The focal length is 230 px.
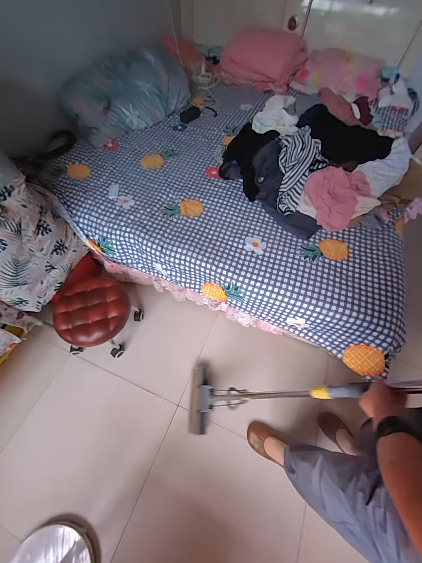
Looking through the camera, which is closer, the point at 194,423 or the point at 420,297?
the point at 194,423

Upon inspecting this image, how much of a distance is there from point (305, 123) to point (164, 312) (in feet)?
3.899

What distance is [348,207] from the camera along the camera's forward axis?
3.178ft

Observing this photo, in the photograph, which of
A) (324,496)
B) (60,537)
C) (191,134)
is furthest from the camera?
(191,134)

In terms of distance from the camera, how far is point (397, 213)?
1.044 m

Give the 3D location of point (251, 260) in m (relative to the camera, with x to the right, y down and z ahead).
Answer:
(0.160, -0.084, 0.894)

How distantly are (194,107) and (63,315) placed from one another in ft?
4.918

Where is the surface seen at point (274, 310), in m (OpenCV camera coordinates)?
(0.247, 0.111, 0.882)

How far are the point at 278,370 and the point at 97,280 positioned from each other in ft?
3.194

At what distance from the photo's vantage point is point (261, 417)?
3.299 ft

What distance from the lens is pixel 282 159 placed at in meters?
0.973

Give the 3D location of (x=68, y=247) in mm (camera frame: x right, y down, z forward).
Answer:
(-616, -149, 983)

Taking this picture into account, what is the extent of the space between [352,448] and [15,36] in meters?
2.278

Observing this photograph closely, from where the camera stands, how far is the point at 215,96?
1.644 metres

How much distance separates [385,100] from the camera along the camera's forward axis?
1551 mm

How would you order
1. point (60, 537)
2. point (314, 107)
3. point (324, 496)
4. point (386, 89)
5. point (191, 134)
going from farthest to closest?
point (386, 89)
point (191, 134)
point (314, 107)
point (60, 537)
point (324, 496)

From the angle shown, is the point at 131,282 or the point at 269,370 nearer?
the point at 269,370

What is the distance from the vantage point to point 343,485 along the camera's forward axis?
49.8cm

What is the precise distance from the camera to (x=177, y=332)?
118.5 centimetres

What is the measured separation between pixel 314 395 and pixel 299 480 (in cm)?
30.2

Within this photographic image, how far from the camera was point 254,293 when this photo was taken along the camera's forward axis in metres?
0.862

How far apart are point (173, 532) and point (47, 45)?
216.4 cm
